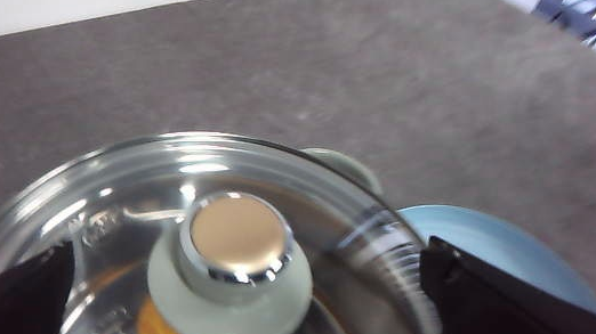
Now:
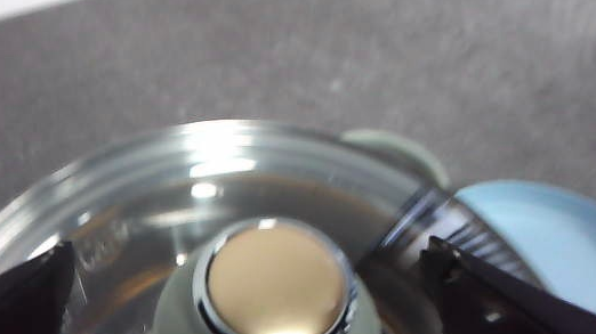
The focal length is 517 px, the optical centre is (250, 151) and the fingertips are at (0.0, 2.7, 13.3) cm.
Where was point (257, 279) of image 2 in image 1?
[227, 231]
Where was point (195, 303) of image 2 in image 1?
[183, 248]
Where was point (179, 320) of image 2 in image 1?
[168, 269]
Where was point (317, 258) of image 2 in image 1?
[269, 219]
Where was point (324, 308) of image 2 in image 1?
[272, 249]
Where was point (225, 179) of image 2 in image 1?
[202, 178]
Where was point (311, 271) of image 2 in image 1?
[264, 227]
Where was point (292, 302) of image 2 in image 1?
[251, 246]
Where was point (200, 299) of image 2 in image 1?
[186, 243]
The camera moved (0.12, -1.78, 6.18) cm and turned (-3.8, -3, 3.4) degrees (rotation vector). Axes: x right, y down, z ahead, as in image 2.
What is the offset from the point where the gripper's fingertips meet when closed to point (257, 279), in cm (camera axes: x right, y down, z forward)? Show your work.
Match in image 1: (227, 231)
Lens distortion: small
Corrected for the turn = (227, 231) rotated by (3.8, 3, -3.4) degrees = (258, 197)
Disparity in y = 197 − 279 = -82 px
Pixels from centre = 197 − 151 = 46 px
Depth = (focal length × move down − pixels from centre × move ahead) / disparity = (517 × (-1.78) − 46 × 6.18) / (-82) = (-920.26 − 284.28) / (-82) = -1204.54 / (-82) = 14.7 cm
Right of the camera = (x − centre x) × depth / focal length = (257 − 250) × 14.7 / 517 = 0.2 cm
Down from the camera = (y − centre y) × depth / focal length = (279 − 151) × 14.7 / 517 = 3.6 cm
Offset = (right, down, depth) − fingertips = (0.2, 3.6, 14.7) − (0.0, 2.7, 13.3) = (0.2, 0.9, 1.4) cm
Is that point where the fingertips would close? maybe
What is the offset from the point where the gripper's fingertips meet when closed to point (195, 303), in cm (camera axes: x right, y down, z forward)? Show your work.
Match in image 1: (183, 248)
Lens distortion: small
Corrected for the turn = (183, 248) rotated by (3.8, 3, -3.4) degrees = (216, 215)
Disparity in y = 215 − 303 = -88 px
Pixels from centre = 215 − 151 = 64 px
Depth = (focal length × move down − pixels from centre × move ahead) / disparity = (517 × (-1.78) − 64 × 6.18) / (-88) = (-920.26 − 395.52) / (-88) = -1315.78 / (-88) = 15.0 cm
Right of the camera = (x − centre x) × depth / focal length = (195 − 250) × 15.0 / 517 = -1.6 cm
Down from the camera = (y − centre y) × depth / focal length = (303 − 151) × 15.0 / 517 = 4.4 cm
Offset = (right, down, depth) − fingertips = (-1.6, 4.4, 15.0) − (0.0, 2.7, 13.3) = (-1.6, 1.7, 1.7) cm
Is that point where the fingertips would close? no
